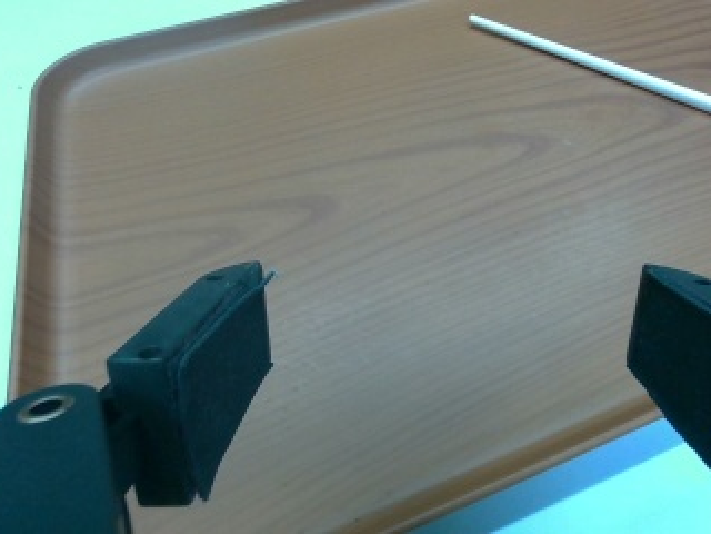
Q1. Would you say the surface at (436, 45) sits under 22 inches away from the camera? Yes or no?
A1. yes

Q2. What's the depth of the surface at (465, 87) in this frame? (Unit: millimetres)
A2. 235 millimetres

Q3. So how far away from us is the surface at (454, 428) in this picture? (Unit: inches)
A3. 5.8 inches

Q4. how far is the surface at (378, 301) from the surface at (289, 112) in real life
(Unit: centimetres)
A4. 11.4 centimetres

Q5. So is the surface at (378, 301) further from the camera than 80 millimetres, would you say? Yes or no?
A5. yes

